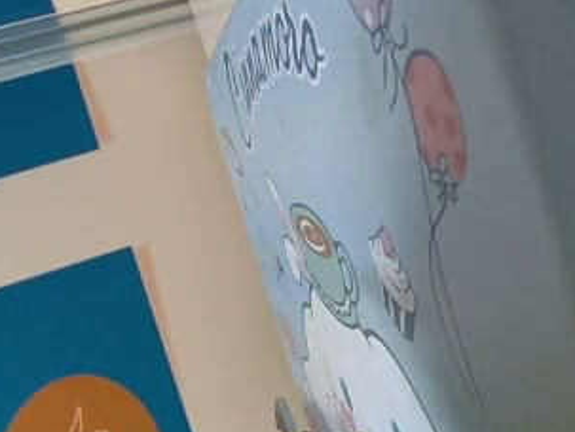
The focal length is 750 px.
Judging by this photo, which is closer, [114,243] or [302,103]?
[302,103]

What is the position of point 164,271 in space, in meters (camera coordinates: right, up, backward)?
(-0.128, -0.058, -0.786)

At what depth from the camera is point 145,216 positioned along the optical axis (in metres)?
0.792

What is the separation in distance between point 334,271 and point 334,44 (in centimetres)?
4.5

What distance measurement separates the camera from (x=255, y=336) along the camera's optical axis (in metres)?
0.790

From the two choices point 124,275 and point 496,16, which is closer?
point 496,16

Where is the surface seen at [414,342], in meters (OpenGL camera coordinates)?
(0.017, -0.017, -0.097)

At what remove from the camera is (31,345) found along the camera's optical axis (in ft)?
2.489

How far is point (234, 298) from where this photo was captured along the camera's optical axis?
31.19 inches

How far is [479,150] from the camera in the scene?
6.7cm

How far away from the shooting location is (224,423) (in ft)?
2.537

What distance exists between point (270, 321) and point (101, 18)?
14.42 inches

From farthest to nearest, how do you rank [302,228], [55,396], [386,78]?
1. [55,396]
2. [302,228]
3. [386,78]

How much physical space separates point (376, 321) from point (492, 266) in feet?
0.139

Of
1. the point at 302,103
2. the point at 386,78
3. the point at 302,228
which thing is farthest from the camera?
the point at 302,228

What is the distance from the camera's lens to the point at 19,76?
2.599 ft

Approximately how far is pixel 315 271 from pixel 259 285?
2.175 ft

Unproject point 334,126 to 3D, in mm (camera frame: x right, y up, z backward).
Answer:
(7, 12, -102)

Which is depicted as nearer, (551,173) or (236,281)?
(551,173)

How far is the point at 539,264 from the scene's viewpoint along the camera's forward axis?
62mm

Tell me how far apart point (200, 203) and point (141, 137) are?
95 millimetres

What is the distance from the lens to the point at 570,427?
65 millimetres

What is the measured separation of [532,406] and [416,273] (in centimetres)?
2.3
